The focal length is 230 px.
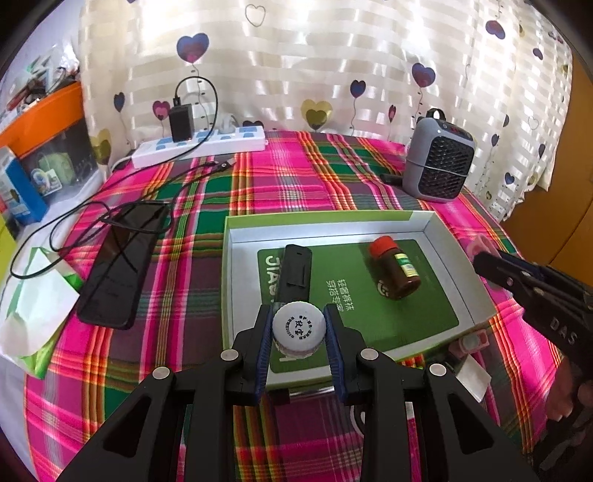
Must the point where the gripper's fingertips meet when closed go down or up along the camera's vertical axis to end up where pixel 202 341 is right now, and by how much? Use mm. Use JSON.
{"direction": "down", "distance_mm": 34}

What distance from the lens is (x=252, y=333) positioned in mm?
92

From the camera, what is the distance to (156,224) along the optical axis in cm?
22.0

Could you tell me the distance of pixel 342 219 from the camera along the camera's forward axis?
0.732 ft

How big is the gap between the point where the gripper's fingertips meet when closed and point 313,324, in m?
0.027

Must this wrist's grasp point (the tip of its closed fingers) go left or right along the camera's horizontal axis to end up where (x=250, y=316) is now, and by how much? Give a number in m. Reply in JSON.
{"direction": "left", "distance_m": 0.036}

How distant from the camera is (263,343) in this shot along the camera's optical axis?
0.087 meters

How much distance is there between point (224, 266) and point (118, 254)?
0.446 feet

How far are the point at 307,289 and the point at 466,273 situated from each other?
17.5 cm

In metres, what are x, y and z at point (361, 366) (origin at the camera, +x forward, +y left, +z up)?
(0.072, -0.024, -0.041)

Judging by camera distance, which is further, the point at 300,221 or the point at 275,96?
the point at 275,96

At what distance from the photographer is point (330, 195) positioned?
0.291 meters

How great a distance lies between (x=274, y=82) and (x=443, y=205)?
0.391 meters

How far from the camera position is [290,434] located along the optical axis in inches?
4.63

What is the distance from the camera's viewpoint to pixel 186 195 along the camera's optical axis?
0.272m

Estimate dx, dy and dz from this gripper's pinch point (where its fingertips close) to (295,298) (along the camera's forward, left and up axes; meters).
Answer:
(0.035, 0.000, 0.000)

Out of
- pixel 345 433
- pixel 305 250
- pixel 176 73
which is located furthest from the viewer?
pixel 176 73

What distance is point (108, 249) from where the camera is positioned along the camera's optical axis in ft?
0.625

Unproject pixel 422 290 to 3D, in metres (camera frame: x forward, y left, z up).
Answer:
(0.203, -0.128, -0.039)

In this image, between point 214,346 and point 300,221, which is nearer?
point 214,346

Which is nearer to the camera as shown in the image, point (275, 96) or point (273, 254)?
point (273, 254)

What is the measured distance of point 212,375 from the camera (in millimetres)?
65

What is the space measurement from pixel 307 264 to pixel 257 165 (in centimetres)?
21.9

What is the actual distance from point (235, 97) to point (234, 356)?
1.534ft

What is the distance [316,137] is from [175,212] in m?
0.336

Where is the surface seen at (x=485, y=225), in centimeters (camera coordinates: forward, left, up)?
(30.6, -34.3, 4.7)

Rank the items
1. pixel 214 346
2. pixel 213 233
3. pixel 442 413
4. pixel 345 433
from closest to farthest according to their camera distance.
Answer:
pixel 442 413
pixel 345 433
pixel 214 346
pixel 213 233
